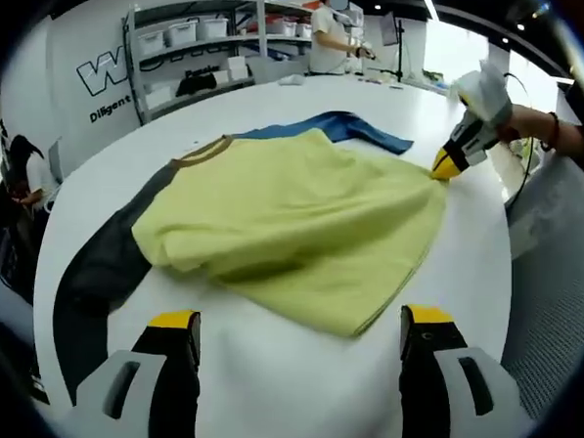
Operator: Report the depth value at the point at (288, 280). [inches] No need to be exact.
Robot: 7 inches.
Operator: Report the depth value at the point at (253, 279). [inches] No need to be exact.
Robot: 7 inches.
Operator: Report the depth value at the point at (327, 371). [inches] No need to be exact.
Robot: 5 inches.
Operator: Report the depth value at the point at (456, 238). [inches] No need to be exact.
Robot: 8 inches.
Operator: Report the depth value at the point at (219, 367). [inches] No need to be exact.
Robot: 5 inches.
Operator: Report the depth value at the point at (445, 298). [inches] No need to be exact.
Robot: 6 inches.
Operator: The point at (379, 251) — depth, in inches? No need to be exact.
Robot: 8 inches.
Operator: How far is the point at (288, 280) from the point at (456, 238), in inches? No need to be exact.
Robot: 8 inches.
